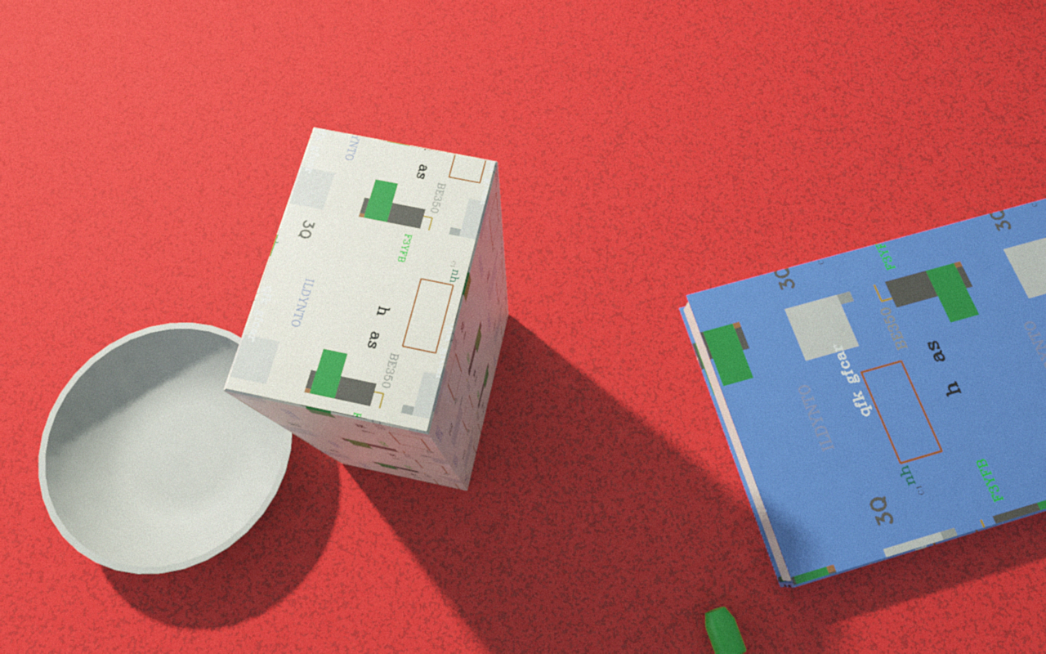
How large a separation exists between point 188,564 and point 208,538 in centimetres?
1.9

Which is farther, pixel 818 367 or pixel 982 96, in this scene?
pixel 982 96

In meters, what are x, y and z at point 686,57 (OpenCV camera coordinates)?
(0.099, -0.164, 0.467)

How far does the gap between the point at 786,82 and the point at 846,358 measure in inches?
7.08

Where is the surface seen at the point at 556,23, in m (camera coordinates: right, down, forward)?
(0.021, -0.189, 0.475)

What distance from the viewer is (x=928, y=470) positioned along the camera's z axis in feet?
1.206

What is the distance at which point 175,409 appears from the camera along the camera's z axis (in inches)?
15.59

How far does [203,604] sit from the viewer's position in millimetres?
370

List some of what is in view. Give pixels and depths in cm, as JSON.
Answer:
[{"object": "bowl", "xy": [158, 452], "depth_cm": 38.9}]

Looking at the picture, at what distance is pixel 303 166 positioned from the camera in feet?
0.864

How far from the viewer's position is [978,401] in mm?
378

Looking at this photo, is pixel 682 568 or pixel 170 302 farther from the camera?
pixel 170 302

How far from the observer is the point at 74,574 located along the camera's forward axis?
0.375 m

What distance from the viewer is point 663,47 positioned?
46.9 cm

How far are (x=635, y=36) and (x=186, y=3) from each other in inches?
11.10

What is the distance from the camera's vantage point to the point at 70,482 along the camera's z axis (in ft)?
1.215

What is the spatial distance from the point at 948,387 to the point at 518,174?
252 millimetres

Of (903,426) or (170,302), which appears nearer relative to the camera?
(903,426)
